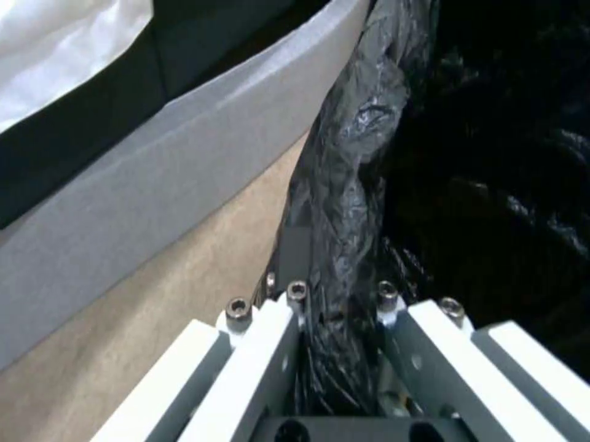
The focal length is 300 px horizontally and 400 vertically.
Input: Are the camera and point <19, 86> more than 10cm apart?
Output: Yes.
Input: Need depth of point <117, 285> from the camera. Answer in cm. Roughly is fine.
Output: 50cm.
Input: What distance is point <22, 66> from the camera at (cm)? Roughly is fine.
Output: 23cm.
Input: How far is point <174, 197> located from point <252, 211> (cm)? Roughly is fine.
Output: 16cm.
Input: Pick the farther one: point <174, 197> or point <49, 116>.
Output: Point <174, 197>.
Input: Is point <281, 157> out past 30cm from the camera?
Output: Yes.
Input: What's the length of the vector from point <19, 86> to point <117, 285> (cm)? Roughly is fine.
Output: 32cm.
